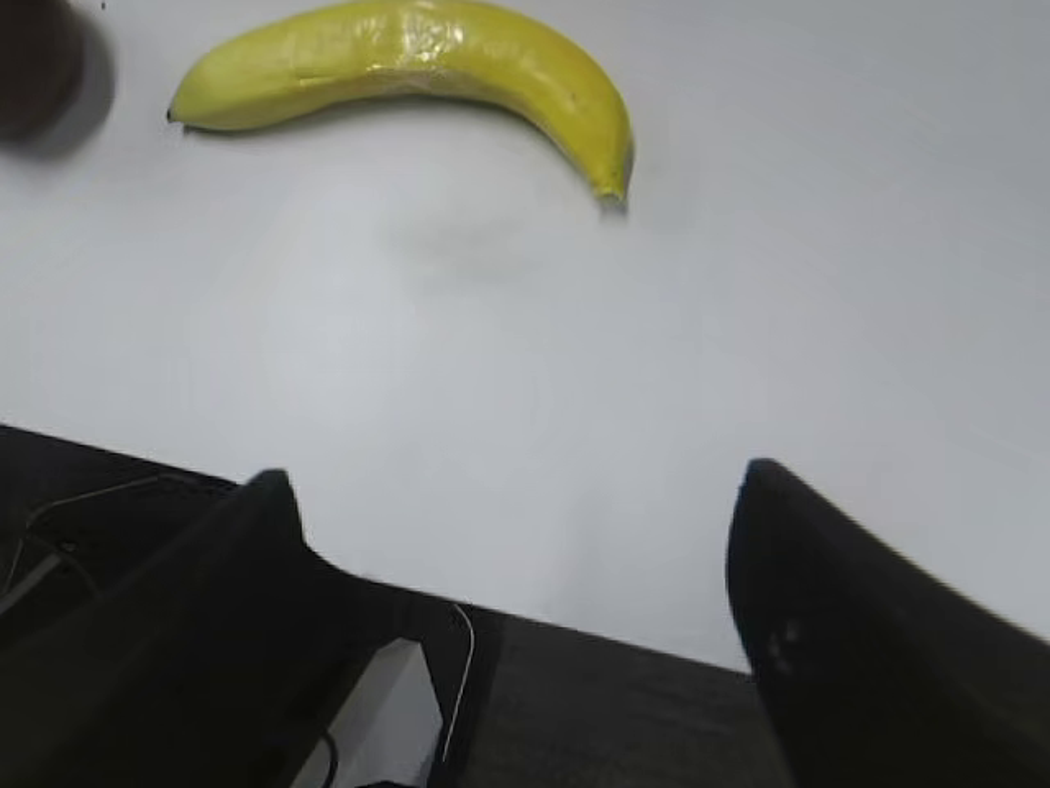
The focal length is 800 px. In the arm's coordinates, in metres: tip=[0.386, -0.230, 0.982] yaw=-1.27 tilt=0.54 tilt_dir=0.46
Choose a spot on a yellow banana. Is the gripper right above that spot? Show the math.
Yellow banana: at (412, 68)
Going straight down, the gripper lands at: (558, 482)
Error right in the picture ≈ -0.050 m
Error up in the picture ≈ 0.150 m
Picture right, in the arm's axes = (cos(yaw), sin(yaw)) = (cos(-1.27), sin(-1.27)) = (0.296, -0.955)
Picture up, in the arm's axes = (-sin(yaw), cos(yaw)) = (0.955, 0.296)
Move = error right × picture right + error up × picture up = -0.050 × (0.296, -0.955) + 0.150 × (0.955, 0.296) = (0.128, 0.092) m
Goal = tip + move = (0.386, -0.230) + (0.128, 0.092) = (0.514, -0.138) m
Length of the move = √(0.128² + 0.092²) = 0.158 m
Lined up (within 0.02 m)? 0.158 ≥ 0.02, so no
